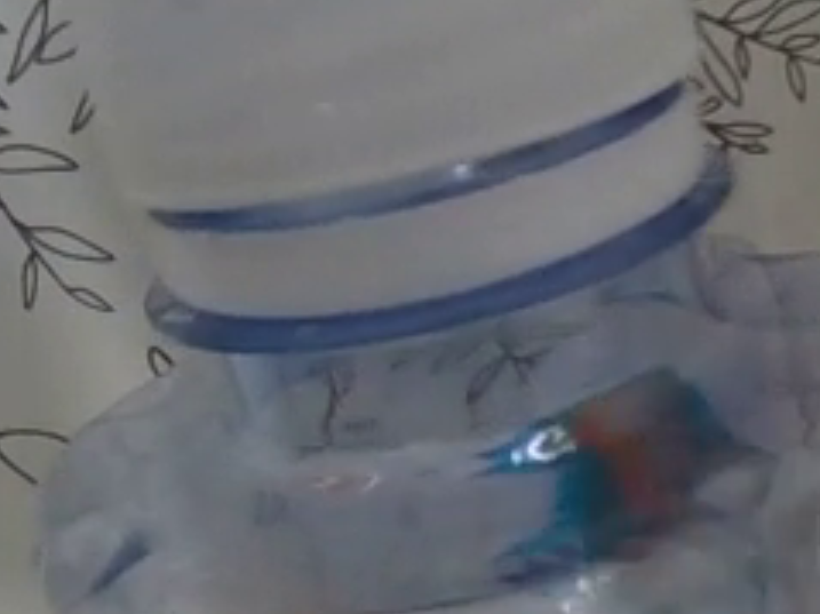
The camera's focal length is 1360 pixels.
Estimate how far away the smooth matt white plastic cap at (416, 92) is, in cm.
10.3
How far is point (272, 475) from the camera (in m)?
0.104
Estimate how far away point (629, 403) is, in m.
0.103
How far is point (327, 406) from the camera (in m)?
0.103
